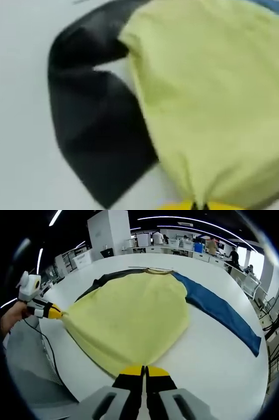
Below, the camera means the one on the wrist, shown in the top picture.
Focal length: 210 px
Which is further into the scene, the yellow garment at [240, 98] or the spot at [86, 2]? The spot at [86, 2].
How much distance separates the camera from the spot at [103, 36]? It's 26.2 cm away.
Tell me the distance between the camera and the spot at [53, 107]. It's roughly 21.8 cm from the lens.
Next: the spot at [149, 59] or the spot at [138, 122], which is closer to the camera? The spot at [138, 122] is closest.
